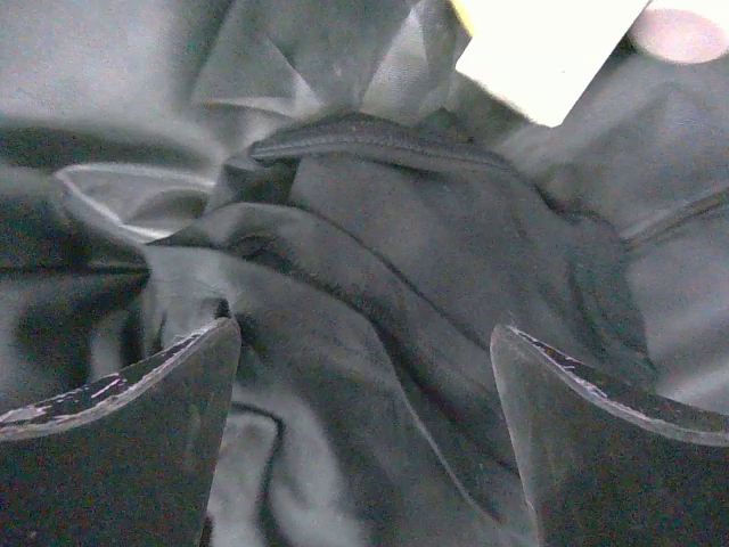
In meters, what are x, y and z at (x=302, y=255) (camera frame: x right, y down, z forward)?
(-0.026, -0.009, 0.172)

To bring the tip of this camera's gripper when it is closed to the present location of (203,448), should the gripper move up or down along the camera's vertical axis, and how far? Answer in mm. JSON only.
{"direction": "down", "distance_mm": 25}

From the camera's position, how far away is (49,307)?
0.593ft

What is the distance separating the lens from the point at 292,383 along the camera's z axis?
6.88 inches

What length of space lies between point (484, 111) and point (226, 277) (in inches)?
4.75

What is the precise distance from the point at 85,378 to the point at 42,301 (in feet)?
0.118

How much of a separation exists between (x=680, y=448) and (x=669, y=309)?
0.560ft

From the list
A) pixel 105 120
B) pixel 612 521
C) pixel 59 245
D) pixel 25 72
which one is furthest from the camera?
pixel 59 245

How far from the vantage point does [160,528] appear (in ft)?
0.305

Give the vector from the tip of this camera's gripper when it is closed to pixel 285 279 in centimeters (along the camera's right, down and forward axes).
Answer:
(-3.0, -1.9, 1.8)

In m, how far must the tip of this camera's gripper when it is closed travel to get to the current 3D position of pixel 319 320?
0.028

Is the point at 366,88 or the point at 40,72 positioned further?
the point at 366,88

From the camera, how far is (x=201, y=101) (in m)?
0.171

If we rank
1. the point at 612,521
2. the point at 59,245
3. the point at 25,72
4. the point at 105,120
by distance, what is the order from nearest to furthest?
the point at 612,521
the point at 25,72
the point at 105,120
the point at 59,245

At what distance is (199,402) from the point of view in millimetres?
114

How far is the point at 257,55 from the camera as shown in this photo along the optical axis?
165 millimetres

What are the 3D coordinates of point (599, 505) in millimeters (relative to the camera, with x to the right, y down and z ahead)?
(42, 41, 80)

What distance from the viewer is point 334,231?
0.566ft

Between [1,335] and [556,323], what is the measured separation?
0.722ft

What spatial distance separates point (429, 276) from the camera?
0.601ft

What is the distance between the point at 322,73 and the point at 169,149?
7.0cm

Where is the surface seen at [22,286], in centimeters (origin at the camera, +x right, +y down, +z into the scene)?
(-13.7, 0.3, 17.4)

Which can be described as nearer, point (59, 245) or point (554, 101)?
point (554, 101)

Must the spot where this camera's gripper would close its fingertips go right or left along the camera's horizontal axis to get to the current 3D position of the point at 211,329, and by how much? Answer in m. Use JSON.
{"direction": "left", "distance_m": 0.046}

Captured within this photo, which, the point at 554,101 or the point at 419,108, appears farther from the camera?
the point at 419,108

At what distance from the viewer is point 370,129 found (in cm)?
17.6

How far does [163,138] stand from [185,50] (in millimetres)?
38
